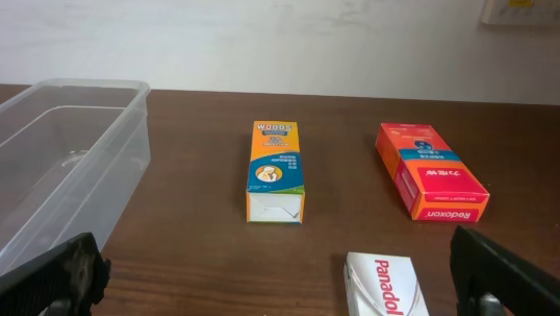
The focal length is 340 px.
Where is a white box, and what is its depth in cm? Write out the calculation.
Position in the image: (383, 289)
Endpoints: (346, 284), (417, 284)
Span in the image = 417 - 346 = 71 px
Real span: about 5.3 cm
Depth = focal length * real span / span in the image = 340 * 5.3 / 71 = 25.4 cm
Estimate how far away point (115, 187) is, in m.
0.326
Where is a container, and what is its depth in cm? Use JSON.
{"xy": [48, 160], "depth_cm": 40.4}
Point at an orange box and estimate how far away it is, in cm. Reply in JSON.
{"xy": [443, 194], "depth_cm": 32.6}
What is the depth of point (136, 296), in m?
0.266
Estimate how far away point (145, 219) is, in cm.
34.0
